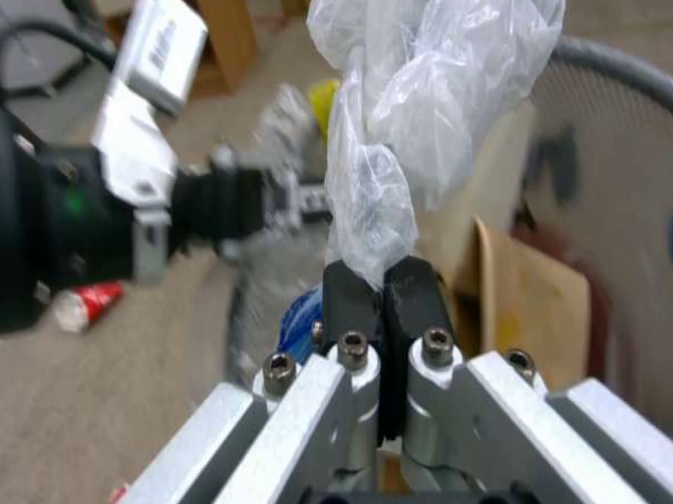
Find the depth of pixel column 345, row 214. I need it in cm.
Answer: It's 11.2 centimetres away.
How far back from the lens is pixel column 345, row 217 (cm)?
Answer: It's roughly 11.2 centimetres from the lens.
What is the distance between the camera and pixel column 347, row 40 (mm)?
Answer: Somewhere near 118 millimetres.
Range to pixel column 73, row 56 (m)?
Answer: Pixel column 73, row 56 sits about 1.946 metres away.
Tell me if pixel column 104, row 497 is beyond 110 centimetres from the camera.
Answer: No.
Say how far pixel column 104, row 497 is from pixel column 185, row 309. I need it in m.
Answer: I'd say 0.291 metres.
